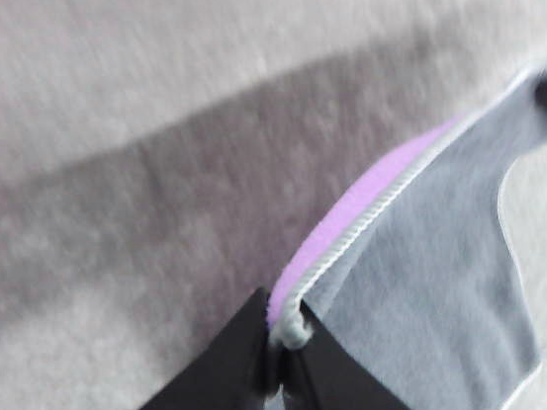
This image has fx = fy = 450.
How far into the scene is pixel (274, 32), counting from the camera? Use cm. 21.0 cm from the camera.
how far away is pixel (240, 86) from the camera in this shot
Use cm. Its depth is about 19.8 cm.
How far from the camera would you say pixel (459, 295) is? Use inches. 10.4 in, roughly.
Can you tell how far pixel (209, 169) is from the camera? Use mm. 188 mm from the camera.
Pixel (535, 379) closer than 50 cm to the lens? yes
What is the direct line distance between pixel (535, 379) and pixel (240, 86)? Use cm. 27.6 cm or so.
